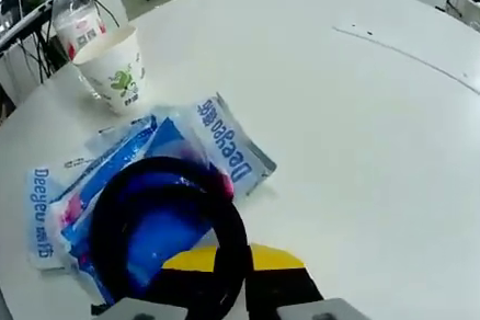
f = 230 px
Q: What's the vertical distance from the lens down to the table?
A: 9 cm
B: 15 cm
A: B
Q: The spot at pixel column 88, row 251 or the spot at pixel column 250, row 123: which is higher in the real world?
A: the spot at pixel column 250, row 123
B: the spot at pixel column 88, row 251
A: B
